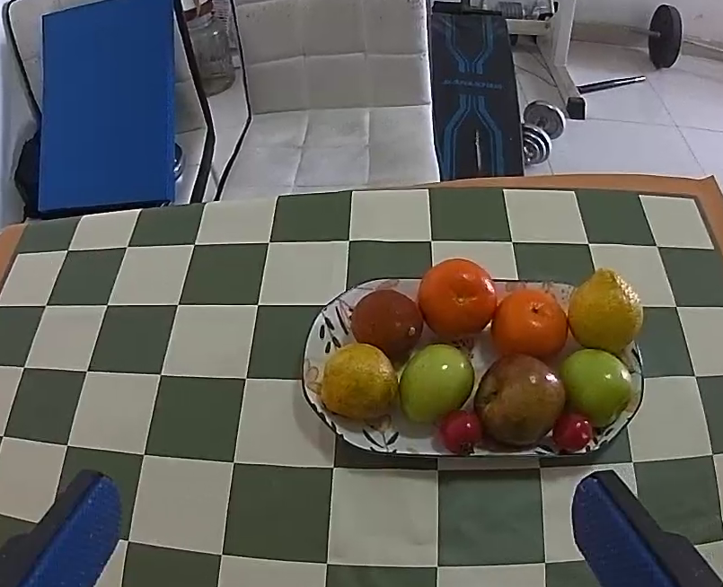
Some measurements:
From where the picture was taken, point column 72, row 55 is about 92.3 centimeters away.
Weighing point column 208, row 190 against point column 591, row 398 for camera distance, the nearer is point column 591, row 398.
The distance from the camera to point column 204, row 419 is 43.7 centimeters.
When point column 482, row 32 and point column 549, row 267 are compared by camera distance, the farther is point column 482, row 32.
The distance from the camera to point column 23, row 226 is 59.4 centimeters.
